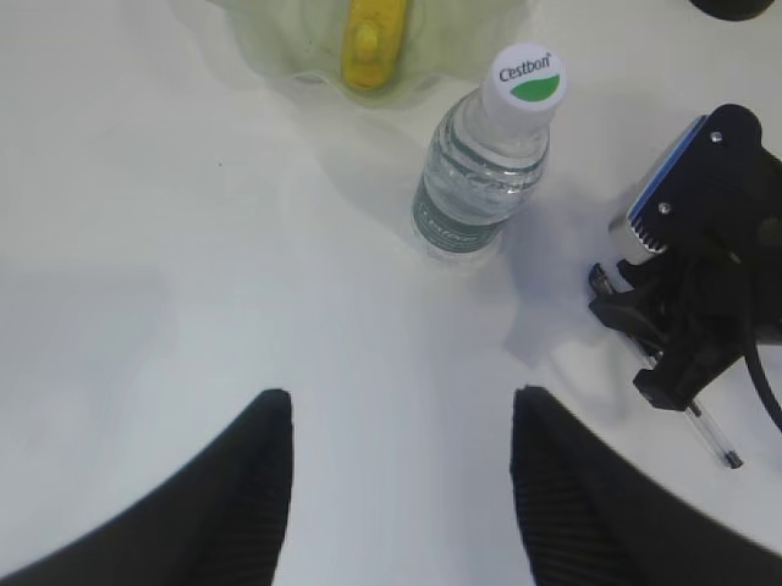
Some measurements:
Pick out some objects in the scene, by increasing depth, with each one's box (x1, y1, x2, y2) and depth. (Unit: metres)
1. clear plastic water bottle: [413, 44, 567, 259], 0.271 m
2. yellow object: [342, 0, 408, 92], 0.334 m
3. green translucent bowl: [209, 0, 534, 105], 0.431 m

